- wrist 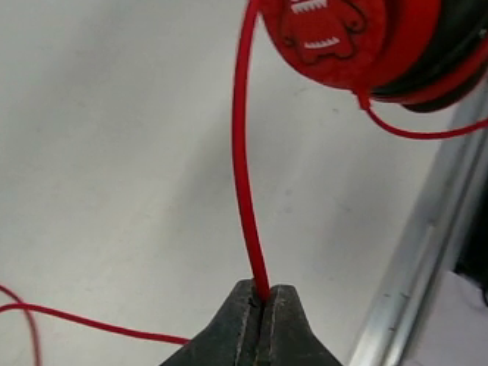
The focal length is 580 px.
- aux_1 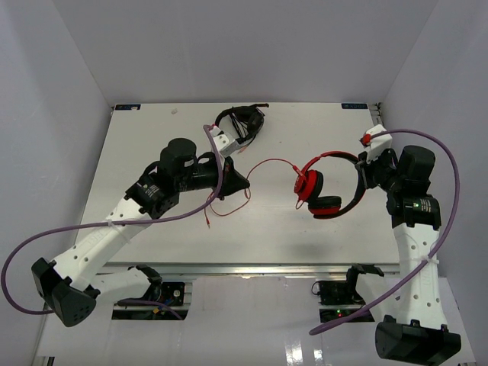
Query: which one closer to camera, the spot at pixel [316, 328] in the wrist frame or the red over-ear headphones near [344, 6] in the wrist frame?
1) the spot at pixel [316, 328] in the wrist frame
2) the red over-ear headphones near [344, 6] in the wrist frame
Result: 2
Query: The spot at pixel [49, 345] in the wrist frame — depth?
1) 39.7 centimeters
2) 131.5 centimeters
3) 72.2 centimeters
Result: 1
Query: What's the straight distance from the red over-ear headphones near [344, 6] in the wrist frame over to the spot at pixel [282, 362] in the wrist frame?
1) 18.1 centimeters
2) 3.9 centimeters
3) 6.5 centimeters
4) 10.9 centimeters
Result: 1
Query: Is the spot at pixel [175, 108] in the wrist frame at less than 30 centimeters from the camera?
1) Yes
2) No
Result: 2
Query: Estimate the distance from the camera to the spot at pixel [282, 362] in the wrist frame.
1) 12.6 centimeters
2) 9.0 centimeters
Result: 2
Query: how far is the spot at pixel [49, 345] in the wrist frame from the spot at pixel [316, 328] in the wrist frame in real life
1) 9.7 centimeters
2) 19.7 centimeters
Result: 2
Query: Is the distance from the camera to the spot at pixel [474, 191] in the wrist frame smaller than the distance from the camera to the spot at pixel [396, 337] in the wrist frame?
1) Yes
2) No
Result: 2
